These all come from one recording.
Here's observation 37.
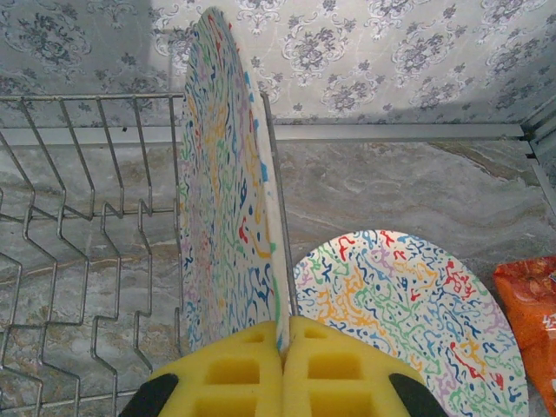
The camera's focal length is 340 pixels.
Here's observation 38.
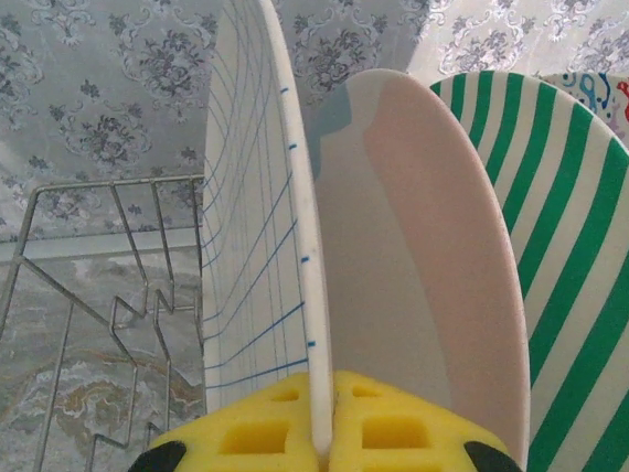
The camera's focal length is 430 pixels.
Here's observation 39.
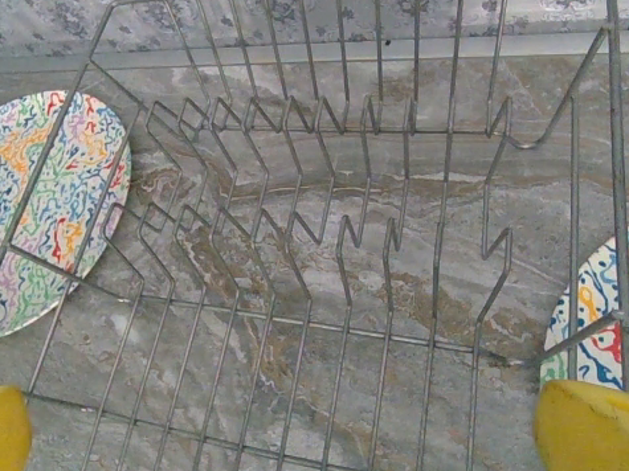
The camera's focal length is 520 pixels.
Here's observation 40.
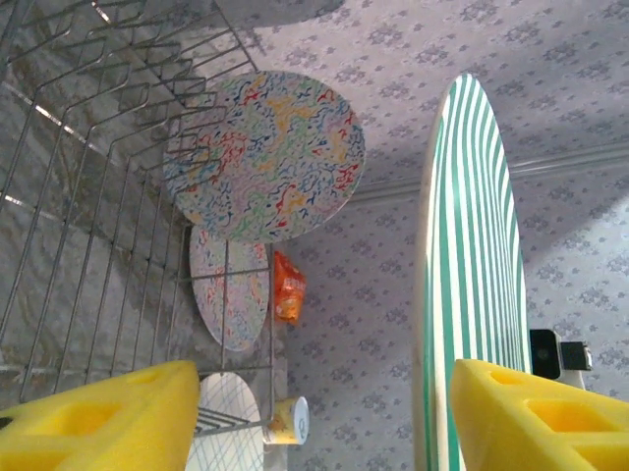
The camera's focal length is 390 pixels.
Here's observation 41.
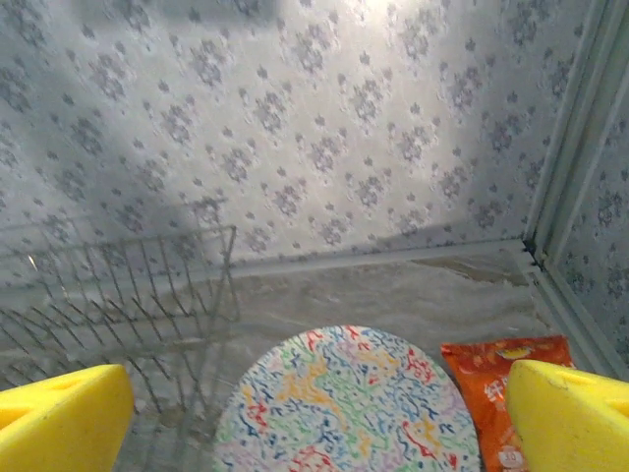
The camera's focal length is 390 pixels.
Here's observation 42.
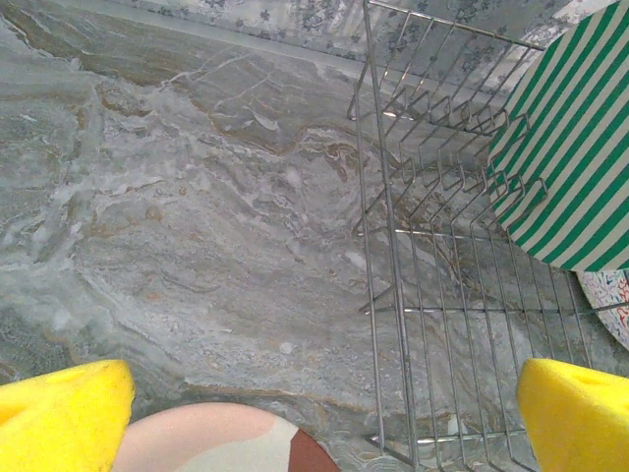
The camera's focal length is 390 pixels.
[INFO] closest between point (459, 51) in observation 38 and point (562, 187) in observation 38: Point (562, 187) in observation 38.
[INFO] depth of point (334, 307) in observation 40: 35 inches.
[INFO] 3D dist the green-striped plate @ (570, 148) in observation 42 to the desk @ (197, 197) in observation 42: 14 inches.
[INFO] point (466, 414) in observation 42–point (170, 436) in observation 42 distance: 11 inches.
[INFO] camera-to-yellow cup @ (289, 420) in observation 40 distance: 25 inches.
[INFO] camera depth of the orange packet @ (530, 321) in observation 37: 13 inches.
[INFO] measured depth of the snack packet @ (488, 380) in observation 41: 14 inches.
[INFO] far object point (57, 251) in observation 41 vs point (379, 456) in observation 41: Point (57, 251) in observation 41.
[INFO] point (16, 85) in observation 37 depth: 12 inches.
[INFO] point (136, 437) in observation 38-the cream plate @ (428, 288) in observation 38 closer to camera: The cream plate @ (428, 288) in observation 38.
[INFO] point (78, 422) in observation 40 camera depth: 3 inches.
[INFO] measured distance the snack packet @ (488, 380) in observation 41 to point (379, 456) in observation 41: 5 inches.
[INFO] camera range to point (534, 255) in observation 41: 22 inches.
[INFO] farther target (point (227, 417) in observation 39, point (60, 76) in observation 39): Point (60, 76) in observation 39.
